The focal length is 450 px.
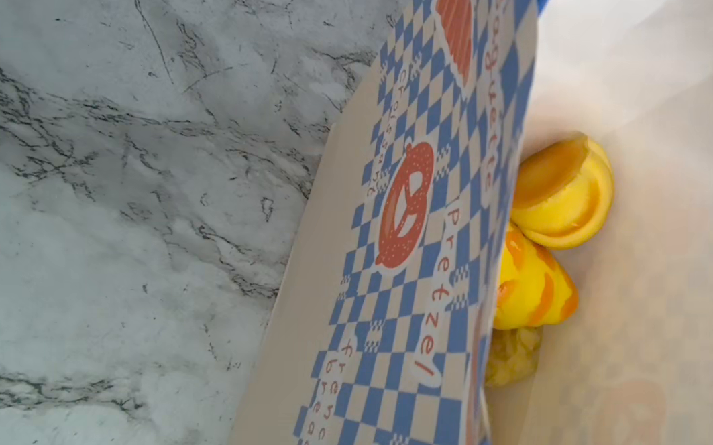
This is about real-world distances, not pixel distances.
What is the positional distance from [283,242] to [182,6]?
6.55 inches

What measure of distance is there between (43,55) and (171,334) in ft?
0.56

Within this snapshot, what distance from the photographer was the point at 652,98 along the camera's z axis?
7.92 inches

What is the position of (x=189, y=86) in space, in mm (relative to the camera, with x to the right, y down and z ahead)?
(-104, -84, 336)

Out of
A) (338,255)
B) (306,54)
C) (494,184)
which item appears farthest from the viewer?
(306,54)

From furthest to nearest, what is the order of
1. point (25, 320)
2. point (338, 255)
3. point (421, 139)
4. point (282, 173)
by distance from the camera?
point (282, 173) > point (25, 320) > point (338, 255) > point (421, 139)

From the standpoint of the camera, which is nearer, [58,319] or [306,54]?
[58,319]

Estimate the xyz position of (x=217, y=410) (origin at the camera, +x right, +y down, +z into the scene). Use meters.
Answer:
(-0.078, 0.105, 0.293)

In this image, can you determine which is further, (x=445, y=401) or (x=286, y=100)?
(x=286, y=100)

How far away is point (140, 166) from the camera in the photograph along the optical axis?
0.32 metres

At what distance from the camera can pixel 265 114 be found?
13.59 inches

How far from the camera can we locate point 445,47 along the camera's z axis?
5.79 inches

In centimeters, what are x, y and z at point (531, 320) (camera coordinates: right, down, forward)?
(9.8, 5.1, 23.6)

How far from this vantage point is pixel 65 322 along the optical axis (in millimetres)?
287

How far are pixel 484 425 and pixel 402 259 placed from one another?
68 millimetres

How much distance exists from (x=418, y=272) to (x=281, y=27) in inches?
11.36

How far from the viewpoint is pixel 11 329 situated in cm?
28.0

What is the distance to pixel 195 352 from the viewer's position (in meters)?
0.30

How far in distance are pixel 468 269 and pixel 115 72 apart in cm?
29.7

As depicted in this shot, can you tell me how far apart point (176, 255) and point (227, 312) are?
0.04 meters

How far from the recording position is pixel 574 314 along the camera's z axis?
0.24 metres

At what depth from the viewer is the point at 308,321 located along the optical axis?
225 millimetres

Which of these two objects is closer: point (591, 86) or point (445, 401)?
point (445, 401)
